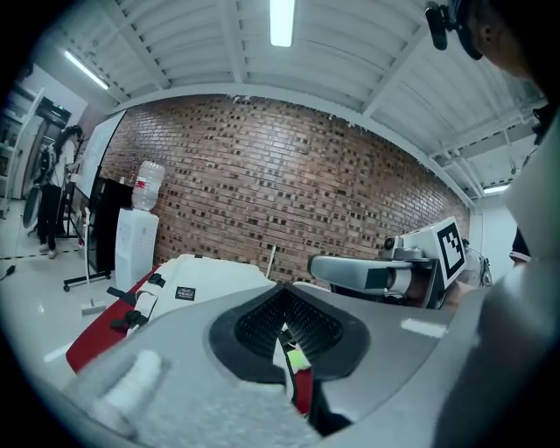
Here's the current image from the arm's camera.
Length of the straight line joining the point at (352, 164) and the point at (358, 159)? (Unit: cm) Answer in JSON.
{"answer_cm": 11}
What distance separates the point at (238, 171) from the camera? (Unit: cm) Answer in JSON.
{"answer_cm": 115}
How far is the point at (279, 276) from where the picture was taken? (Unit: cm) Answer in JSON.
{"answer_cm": 114}
